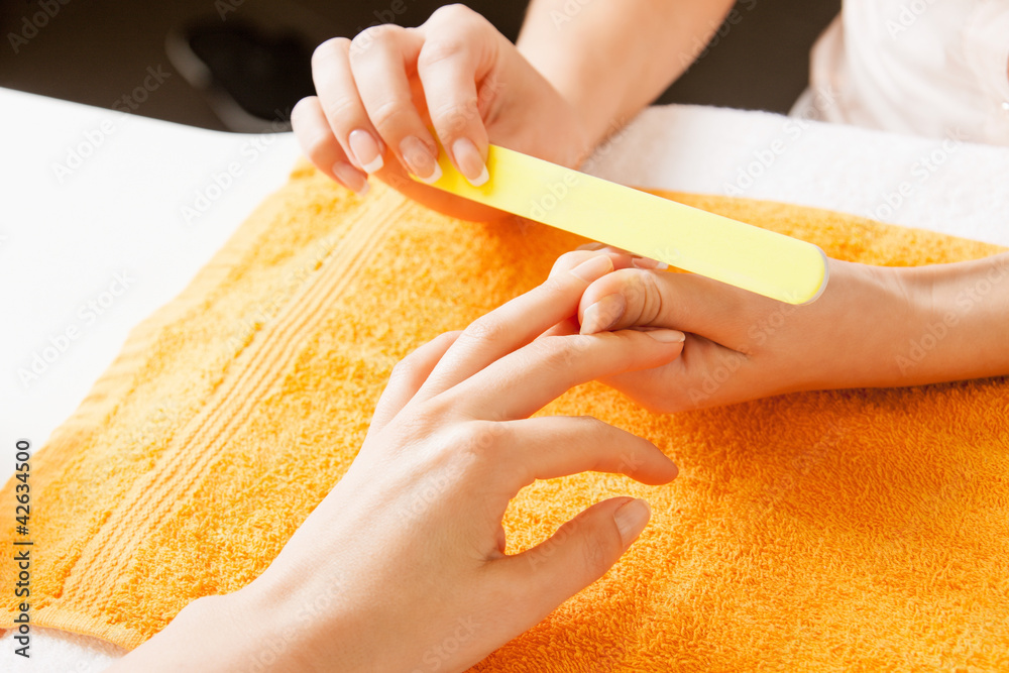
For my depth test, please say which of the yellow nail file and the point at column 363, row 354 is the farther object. the point at column 363, row 354
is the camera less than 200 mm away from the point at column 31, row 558 no
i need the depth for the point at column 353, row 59 around 396 mm
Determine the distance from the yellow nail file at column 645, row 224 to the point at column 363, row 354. around 146 mm
